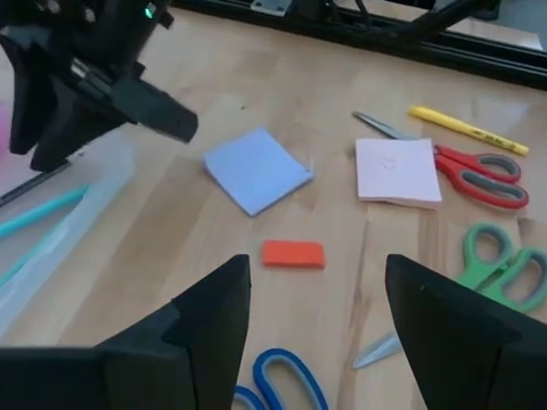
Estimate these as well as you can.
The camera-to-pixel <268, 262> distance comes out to 287mm.
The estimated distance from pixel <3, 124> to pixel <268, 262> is 265mm.
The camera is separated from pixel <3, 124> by 331mm.
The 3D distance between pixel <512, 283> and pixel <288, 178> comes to 209mm.
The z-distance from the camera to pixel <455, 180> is 357mm.
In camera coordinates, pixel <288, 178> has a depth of 345mm.
